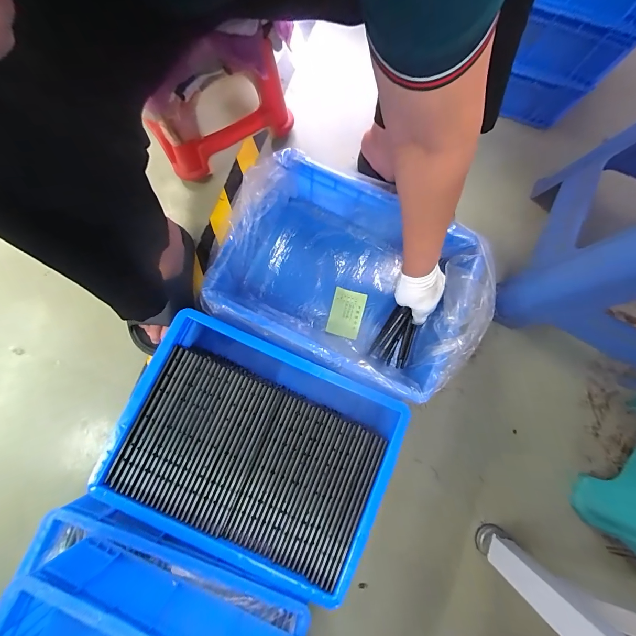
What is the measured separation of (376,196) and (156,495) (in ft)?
1.96

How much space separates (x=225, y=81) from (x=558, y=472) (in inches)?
41.07

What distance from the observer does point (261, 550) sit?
45.3 centimetres

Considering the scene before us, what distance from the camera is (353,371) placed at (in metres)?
0.49

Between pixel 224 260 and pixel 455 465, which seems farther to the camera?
pixel 455 465

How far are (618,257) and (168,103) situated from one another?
70.2 centimetres

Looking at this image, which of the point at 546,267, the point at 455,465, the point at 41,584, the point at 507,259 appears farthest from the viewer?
the point at 507,259

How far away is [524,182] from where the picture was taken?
683 millimetres

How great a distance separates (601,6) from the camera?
1.599 feet

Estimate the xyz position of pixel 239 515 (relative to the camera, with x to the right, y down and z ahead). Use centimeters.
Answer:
(-11.8, 29.6, 45.7)

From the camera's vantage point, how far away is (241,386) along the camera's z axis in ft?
1.58

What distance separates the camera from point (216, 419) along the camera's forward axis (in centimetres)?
47.3

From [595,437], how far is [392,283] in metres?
0.48

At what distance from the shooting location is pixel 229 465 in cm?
46.2

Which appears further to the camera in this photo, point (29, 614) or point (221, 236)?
point (221, 236)

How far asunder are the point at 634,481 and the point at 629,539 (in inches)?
3.51

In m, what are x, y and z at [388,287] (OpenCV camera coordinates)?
(0.143, -0.061, 0.617)

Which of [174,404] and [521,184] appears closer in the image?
[174,404]

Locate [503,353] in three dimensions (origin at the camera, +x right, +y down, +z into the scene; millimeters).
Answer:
(369, 71, 606)

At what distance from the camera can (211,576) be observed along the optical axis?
44.7cm

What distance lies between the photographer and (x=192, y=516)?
0.45 metres

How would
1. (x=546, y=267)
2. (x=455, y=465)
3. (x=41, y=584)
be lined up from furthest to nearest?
(x=455, y=465) > (x=546, y=267) > (x=41, y=584)

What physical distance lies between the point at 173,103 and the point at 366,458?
0.62m
